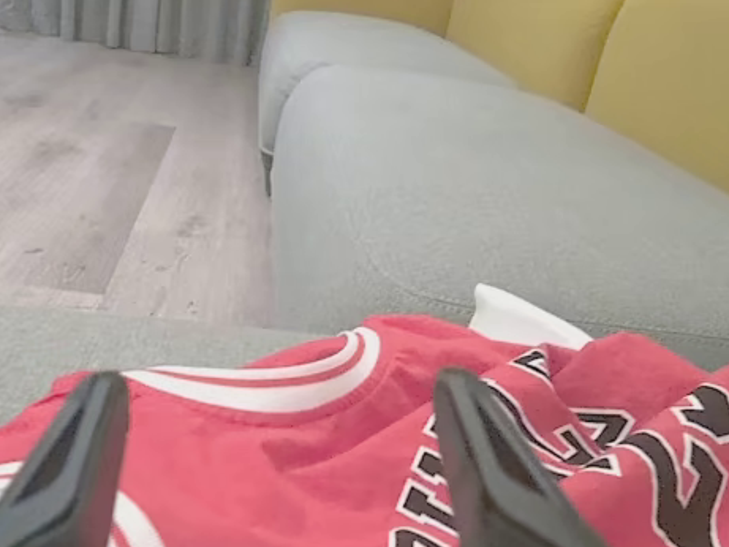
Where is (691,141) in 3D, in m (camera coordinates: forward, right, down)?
(1.263, 0.498, -0.199)

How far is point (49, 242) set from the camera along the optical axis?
4.393 ft

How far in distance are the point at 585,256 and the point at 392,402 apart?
0.40m

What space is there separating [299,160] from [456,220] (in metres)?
0.42

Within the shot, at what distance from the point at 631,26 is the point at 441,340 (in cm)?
135.9

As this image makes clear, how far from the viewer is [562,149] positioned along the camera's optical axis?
3.302ft

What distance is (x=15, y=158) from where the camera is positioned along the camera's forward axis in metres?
1.72

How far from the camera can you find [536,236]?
2.241 feet

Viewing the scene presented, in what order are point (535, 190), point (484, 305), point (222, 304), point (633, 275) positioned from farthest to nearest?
point (222, 304) > point (535, 190) > point (633, 275) > point (484, 305)

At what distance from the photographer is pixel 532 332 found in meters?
0.42

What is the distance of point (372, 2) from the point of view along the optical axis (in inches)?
105.24

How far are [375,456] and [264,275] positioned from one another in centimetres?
113.3

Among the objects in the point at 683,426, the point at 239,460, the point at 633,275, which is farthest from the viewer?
the point at 633,275

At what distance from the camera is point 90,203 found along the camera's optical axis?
5.122 ft

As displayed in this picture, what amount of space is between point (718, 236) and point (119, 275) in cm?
89.1

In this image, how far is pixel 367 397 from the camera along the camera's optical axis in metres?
0.30

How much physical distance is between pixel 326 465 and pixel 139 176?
1.62 metres

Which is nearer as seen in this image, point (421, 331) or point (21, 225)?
point (421, 331)

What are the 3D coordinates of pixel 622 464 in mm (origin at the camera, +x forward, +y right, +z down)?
(259, 84, 63)

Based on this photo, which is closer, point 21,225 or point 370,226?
point 370,226

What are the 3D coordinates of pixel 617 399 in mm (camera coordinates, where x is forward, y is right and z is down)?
(341, 107, 55)

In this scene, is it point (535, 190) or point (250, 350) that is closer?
point (250, 350)

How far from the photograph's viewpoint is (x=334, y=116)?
1.11 meters
